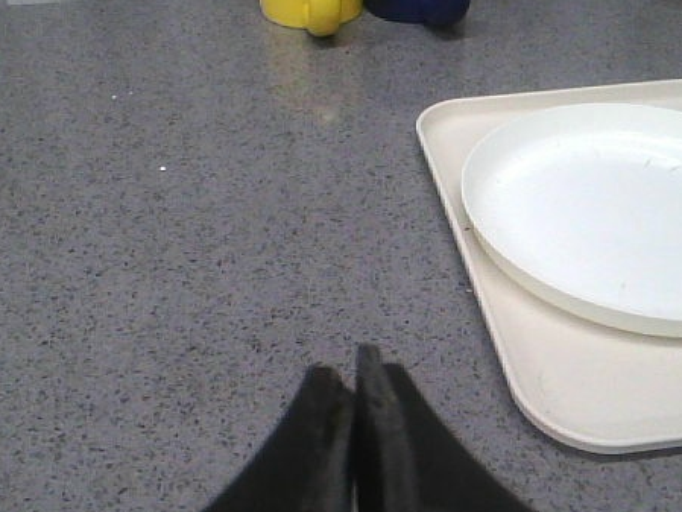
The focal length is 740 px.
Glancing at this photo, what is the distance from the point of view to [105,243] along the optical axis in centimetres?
39.3

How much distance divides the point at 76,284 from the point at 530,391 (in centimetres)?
22.1

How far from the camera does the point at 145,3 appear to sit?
25.42 inches

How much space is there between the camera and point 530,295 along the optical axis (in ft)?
1.156

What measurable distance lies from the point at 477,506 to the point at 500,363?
25.1cm

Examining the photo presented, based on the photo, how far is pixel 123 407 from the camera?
31.0cm

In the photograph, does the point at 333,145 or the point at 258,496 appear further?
the point at 333,145

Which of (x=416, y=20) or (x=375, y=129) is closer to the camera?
(x=375, y=129)

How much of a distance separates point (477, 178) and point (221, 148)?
16.1 centimetres

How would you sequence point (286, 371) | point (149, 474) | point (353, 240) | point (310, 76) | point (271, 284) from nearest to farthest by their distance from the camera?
point (149, 474)
point (286, 371)
point (271, 284)
point (353, 240)
point (310, 76)

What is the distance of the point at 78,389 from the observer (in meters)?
0.318

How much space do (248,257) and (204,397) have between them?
91 millimetres

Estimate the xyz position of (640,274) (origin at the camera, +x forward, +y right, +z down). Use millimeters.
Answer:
(359, 144, 9)

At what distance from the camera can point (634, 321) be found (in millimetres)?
325

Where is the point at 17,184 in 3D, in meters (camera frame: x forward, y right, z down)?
(0.438, -0.188, -0.042)

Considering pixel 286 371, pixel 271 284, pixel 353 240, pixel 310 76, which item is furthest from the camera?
pixel 310 76

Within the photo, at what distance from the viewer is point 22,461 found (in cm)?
29.2

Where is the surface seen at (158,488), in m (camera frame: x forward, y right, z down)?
(0.280, -0.068, 0.086)

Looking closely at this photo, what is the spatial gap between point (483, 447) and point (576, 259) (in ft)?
0.407

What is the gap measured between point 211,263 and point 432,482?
1.001 feet

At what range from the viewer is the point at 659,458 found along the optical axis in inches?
11.17

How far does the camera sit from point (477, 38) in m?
0.577

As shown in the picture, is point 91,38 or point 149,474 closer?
point 149,474
